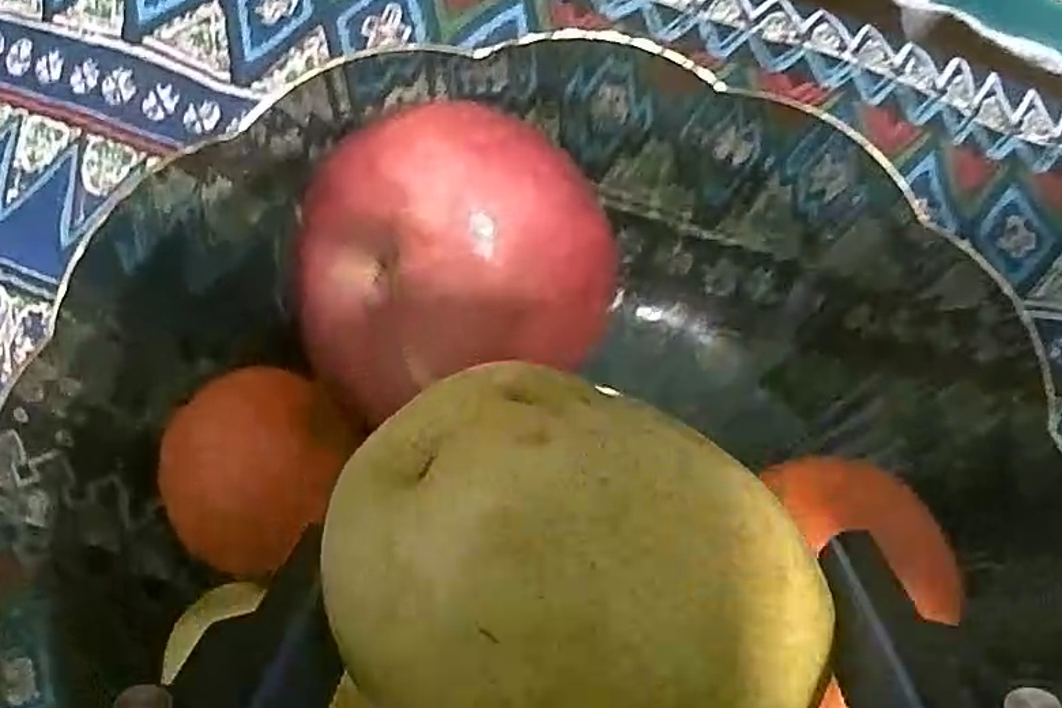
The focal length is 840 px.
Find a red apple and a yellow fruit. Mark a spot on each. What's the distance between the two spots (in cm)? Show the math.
Red apple: pixel (455, 241), depth ≈ 15.2 cm
Yellow fruit: pixel (576, 609), depth ≈ 7.9 cm
Difference across the image ≈ 4.9 cm
Depth difference = 15.2 − 7.9 = 7.3 cm
Distance = √(difference across the image² + depth difference²) = √(4.9² + 7.3²) = 8.8 cm
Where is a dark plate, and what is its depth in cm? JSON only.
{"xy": [795, 308], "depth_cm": 22.8}
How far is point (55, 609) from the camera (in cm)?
13.6
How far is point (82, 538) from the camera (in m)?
0.148
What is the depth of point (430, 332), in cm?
15.2
